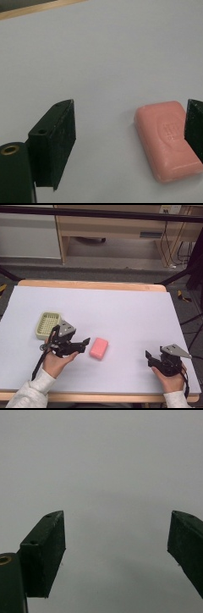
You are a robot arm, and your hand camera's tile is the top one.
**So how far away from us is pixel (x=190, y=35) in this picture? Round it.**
34 centimeters

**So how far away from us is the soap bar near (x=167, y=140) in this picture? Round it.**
17 centimeters

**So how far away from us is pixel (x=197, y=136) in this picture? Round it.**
9 centimeters

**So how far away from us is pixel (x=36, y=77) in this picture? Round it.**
26 centimeters

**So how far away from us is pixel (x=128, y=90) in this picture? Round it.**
25 centimeters

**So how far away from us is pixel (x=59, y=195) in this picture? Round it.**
17 centimeters

